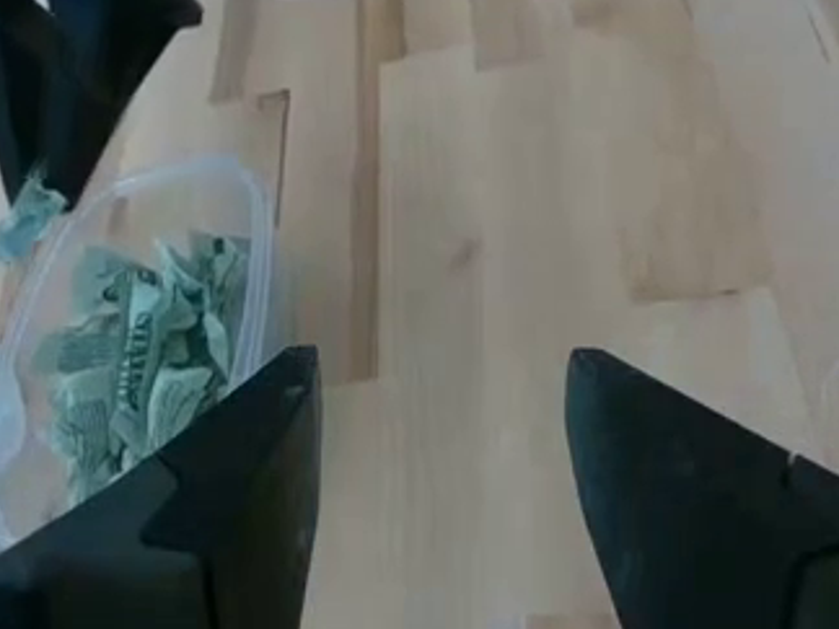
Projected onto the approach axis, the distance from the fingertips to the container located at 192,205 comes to 256 mm.
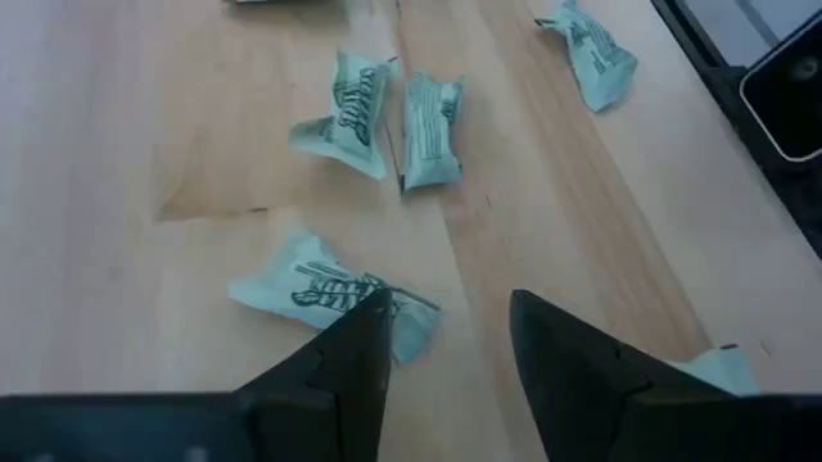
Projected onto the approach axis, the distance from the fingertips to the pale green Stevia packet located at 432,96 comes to 59 mm.
